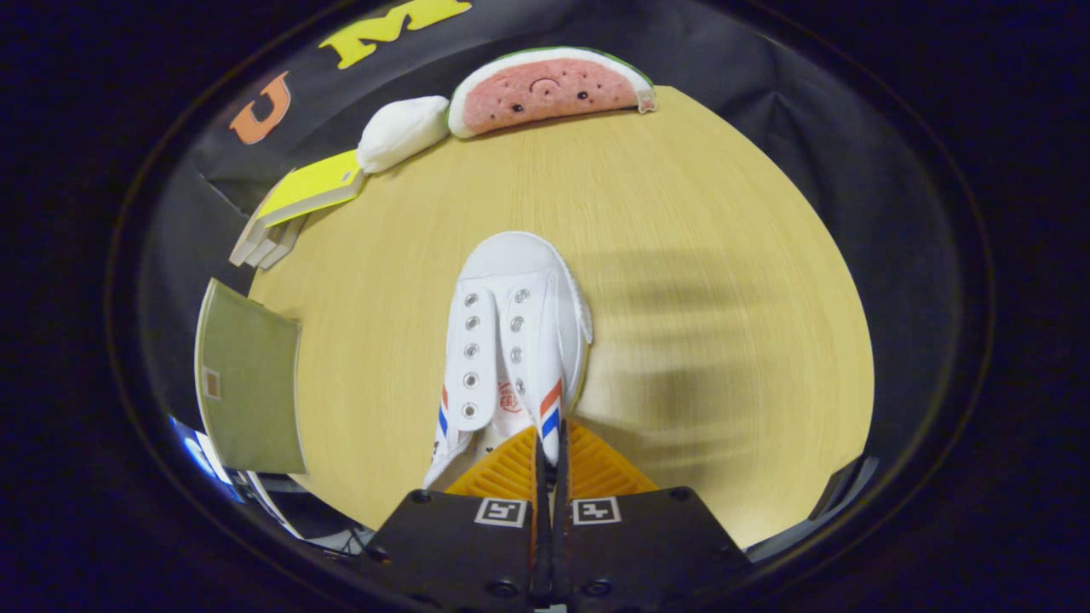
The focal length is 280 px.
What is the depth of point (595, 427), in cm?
15.3
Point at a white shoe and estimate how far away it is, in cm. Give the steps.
Position in the image: (520, 333)
Edges: (446, 356), (582, 376)
Size in the image = √((582 − 446)² + (376 − 356)²) = 137 px
Real size ≈ 7.5 cm
Depth = focal length × real size / size in the image = 280 × 7.5 / 137 = 15.3 cm
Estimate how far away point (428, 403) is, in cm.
18.4
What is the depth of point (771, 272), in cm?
15.5
